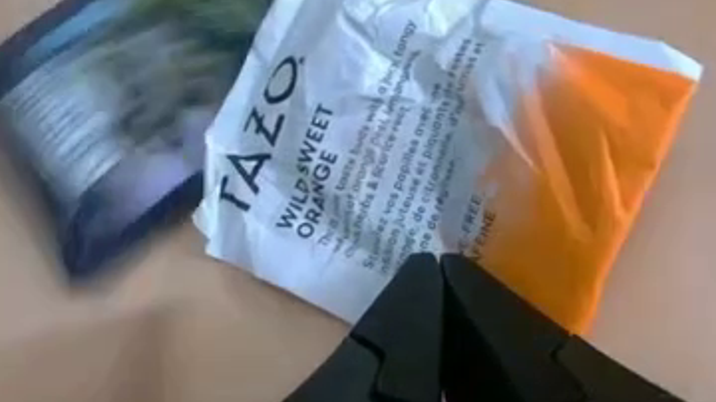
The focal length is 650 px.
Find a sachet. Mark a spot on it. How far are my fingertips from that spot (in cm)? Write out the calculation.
Where the fingertips would meet: at (447, 280), depth ≈ 10.9 cm
Sachet: at (414, 126), depth ≈ 11.8 cm
Ahead = object depth - fingertip depth = 11.8 - 10.9 = 0.9 cm
Right of the fingertips ≈ -0.5 cm
Down from the fingertips ≈ -2.6 cm
Total distance = √(ahead² + right² + down²) = √(0.9² + (-0.5)² + (-2.6)²) = 2.8 cm
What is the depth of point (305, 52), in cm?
12.9
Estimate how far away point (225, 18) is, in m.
0.139
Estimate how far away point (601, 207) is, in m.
0.102
